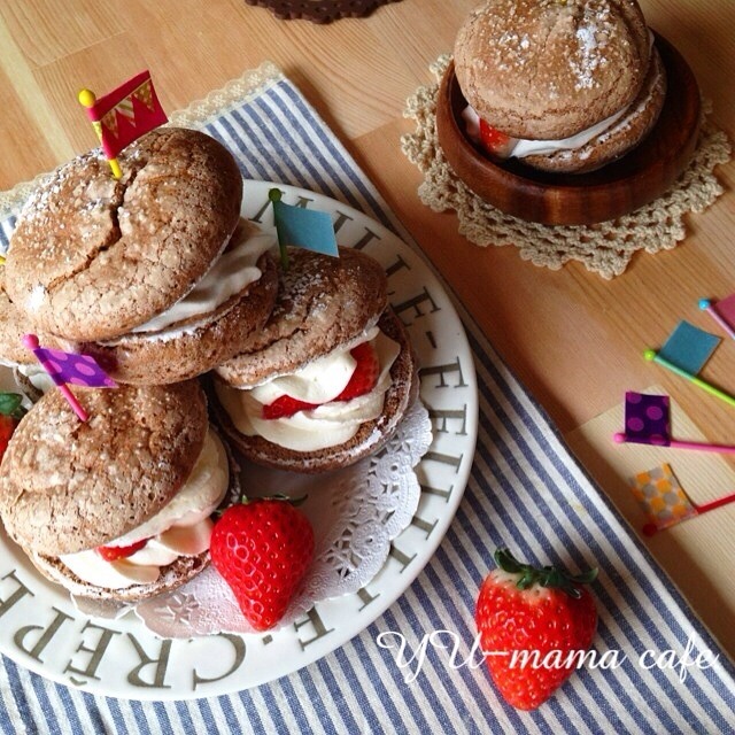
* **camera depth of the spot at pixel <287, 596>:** 38.1 cm.
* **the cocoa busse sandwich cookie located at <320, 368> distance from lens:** 40.0 cm.
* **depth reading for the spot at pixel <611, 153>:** 42.8 cm.
